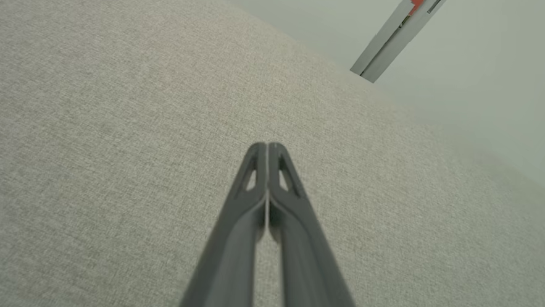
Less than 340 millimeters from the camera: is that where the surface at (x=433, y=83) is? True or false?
False
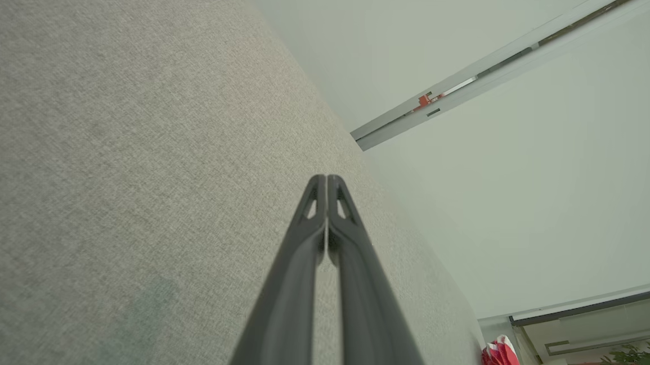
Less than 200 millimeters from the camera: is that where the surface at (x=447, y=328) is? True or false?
False
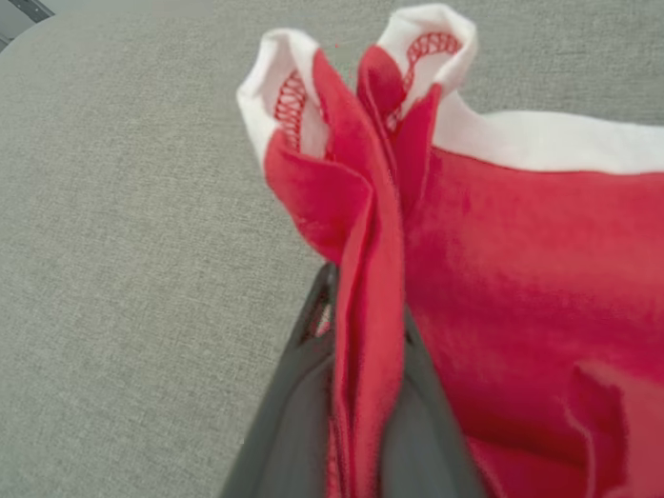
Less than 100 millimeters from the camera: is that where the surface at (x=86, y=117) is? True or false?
False
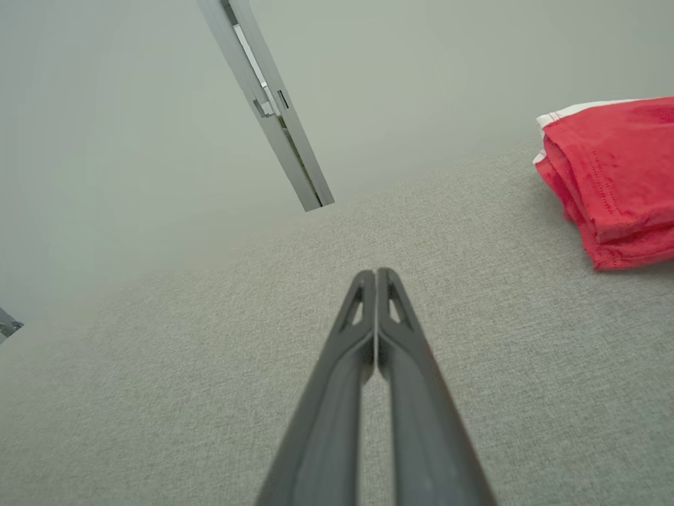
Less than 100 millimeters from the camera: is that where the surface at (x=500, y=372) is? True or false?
False
